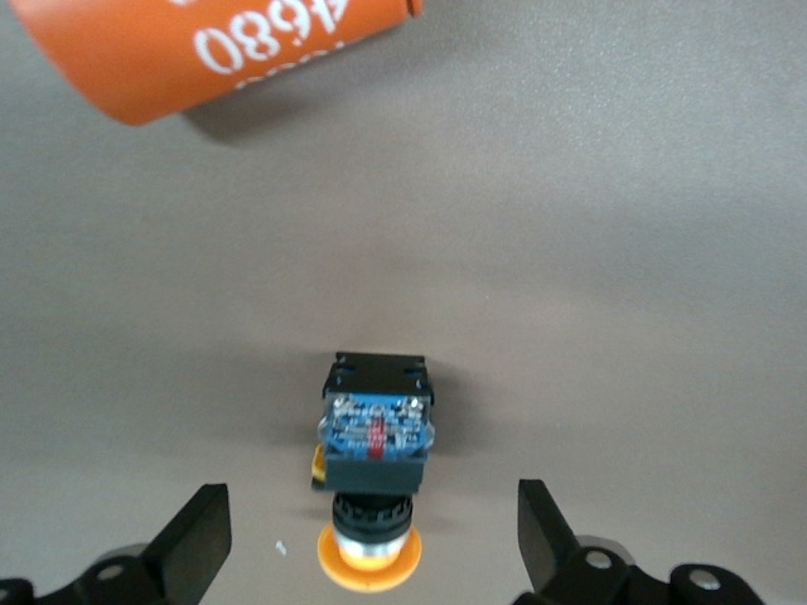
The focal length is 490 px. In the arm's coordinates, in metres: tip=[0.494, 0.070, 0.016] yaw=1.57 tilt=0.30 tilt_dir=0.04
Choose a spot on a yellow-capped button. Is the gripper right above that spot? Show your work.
Yellow-capped button: at (376, 435)
Spot straight below the gripper: (376, 491)
Gap right in the image ~ 0.001 m
Gap up in the image ~ 0.023 m
Image right, in the arm's axes = (cos(yaw), sin(yaw)) = (cos(1.57), sin(1.57)) = (0.001, 1.000)
Image up, in the arm's axes = (-sin(yaw), cos(yaw)) = (-1.000, 0.001)
Move = gap right * image right + gap up * image up = 0.001 * (0.001, 1.000) + 0.023 * (-1.000, 0.001) = (-0.023, 0.001) m
Target = tip + move = (0.494, 0.070) + (-0.023, 0.001) = (0.471, 0.071) m
Length of the move = sqrt((-0.023)**2 + 0.001**2) = 0.023 m
Lined up (within 0.02 m)? 0.023 >= 0.02, so no
